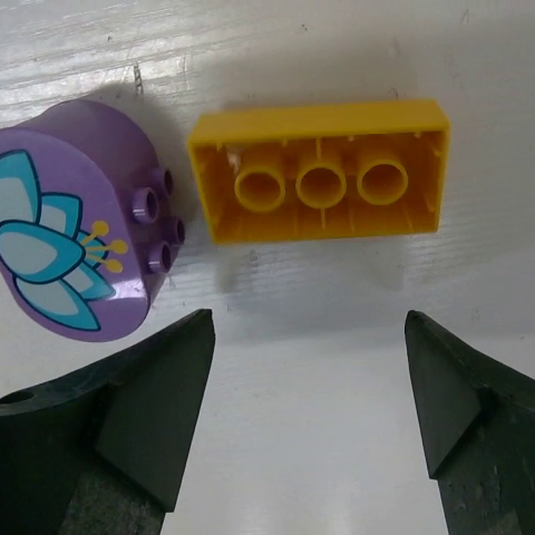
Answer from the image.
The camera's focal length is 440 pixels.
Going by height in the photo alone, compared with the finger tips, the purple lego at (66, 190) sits higher.
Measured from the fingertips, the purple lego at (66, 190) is 81 mm away.
